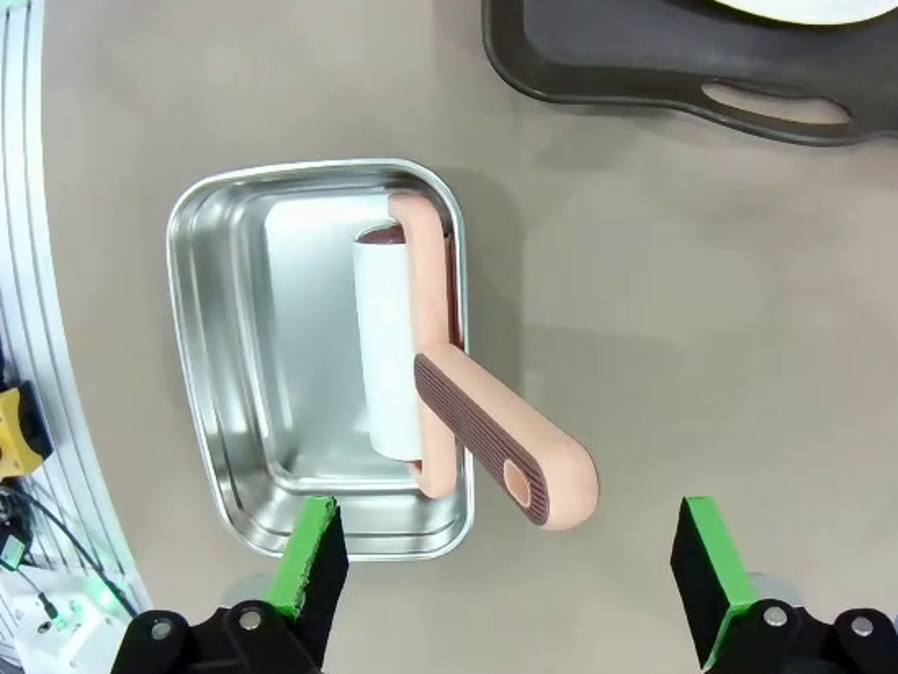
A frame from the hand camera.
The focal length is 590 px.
1. If the gripper were directly over the white roll but should be over the handle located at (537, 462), which way should it shift to correct the error, left or right?
right
2. Would it be false to say the handle is to the left of the white roll from the camera's view?
yes
